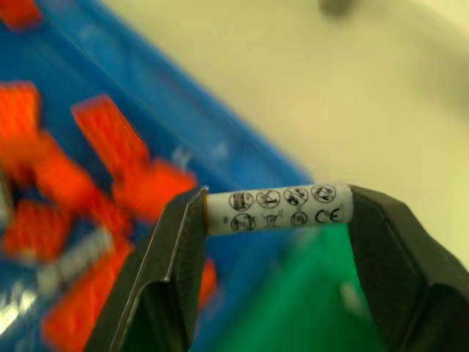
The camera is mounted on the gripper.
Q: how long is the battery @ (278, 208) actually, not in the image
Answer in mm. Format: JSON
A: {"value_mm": 44}
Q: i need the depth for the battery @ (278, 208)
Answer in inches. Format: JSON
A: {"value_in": 3}
